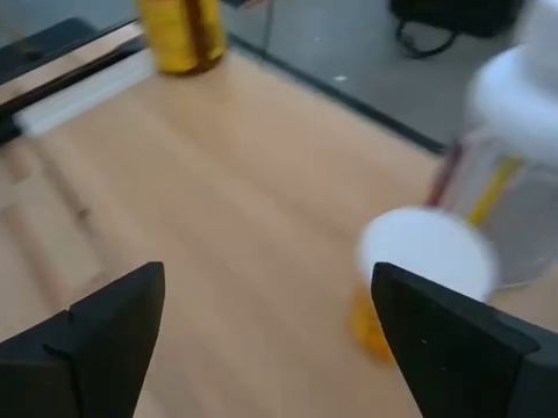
Q: The white bottle at x=524, y=181 vs. the white cap at x=419, y=238 — which is nearer the gripper?
Options: the white bottle | the white cap
A: the white cap
